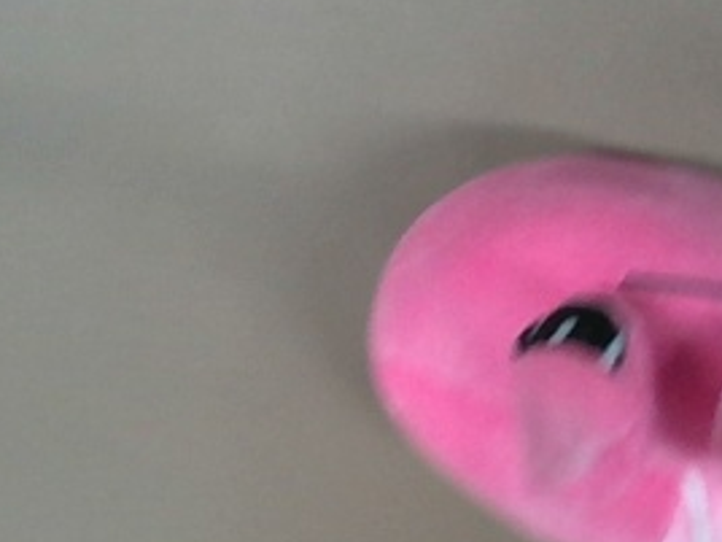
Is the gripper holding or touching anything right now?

No gripper can be made out clearly in this view, so I can't tell whether it is holding or touching anything.

How much distance separates the camera from the toy seen at (631, 368)?

The toy seen at (631, 368) sits about 10.6 inches away.

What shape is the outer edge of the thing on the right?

Its visible outer edge is smooth and rounded, like the end of an oval.

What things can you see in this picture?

I can see a soft-looking pink object with a black and white detail on it, against a plain grey-beige surface.

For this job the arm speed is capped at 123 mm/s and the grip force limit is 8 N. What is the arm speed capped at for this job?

The arm speed is capped at 123 mm/s.

Estimate the camera's range to the point at (313, 55).

It's roughly 16.9 inches from the lens.

